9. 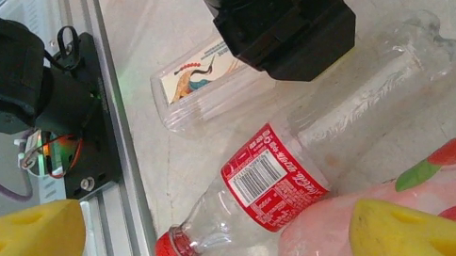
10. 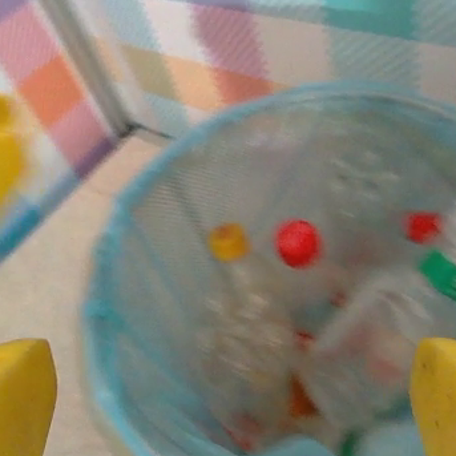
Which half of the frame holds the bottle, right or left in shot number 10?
right
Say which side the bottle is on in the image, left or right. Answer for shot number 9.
right
